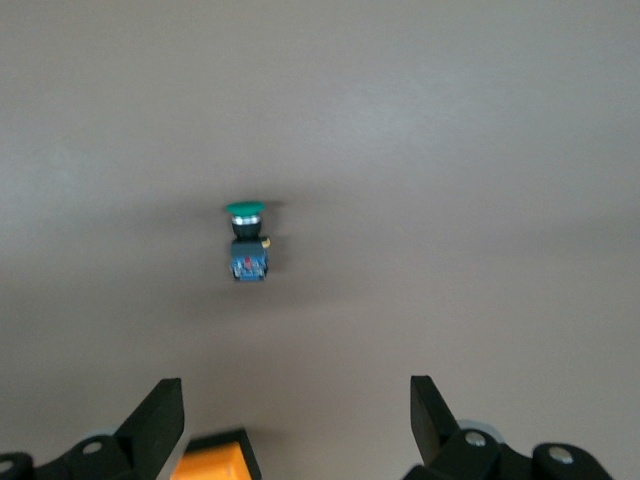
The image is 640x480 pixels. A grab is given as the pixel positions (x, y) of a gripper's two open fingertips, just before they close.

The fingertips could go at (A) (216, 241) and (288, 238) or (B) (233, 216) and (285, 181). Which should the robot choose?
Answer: A

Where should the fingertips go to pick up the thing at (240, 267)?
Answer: [[224, 241], [280, 238]]

